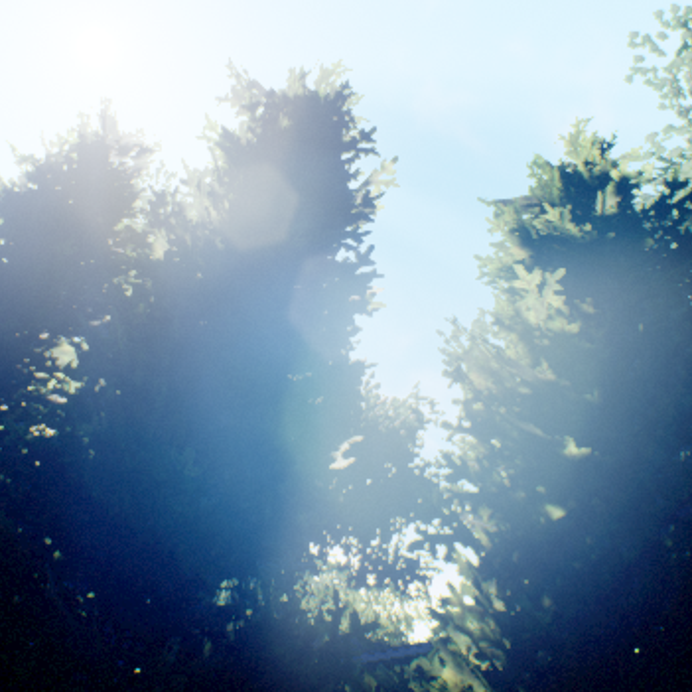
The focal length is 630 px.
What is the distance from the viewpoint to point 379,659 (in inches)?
614

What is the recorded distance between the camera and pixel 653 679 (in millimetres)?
6962

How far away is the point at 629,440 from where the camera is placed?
7484 millimetres

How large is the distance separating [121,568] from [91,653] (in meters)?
1.11

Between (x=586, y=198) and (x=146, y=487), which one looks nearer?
(x=146, y=487)

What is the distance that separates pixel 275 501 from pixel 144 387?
7.67 ft

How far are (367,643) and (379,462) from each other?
1040 inches

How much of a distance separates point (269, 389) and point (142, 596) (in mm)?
2875

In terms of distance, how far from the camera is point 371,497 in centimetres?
3513

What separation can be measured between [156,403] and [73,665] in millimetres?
2622

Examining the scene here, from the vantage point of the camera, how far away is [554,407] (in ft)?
26.7

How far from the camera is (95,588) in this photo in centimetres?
749

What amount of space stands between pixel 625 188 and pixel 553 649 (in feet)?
20.5

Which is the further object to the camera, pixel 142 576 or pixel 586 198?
pixel 586 198

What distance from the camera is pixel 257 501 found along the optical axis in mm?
8027

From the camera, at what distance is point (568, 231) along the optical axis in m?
9.74

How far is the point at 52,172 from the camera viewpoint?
11176 millimetres

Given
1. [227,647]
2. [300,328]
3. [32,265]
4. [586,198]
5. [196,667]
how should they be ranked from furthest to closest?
1. [586,198]
2. [32,265]
3. [300,328]
4. [227,647]
5. [196,667]

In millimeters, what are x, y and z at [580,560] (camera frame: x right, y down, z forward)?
(2252, 2031, 6791)

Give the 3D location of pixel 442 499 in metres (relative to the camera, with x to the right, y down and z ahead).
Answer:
(1.07, 1.70, 7.74)

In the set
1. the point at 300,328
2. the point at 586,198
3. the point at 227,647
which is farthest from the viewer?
the point at 586,198

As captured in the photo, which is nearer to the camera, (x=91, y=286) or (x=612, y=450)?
(x=612, y=450)

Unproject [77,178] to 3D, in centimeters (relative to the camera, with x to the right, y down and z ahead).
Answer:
(-503, -313, 1109)
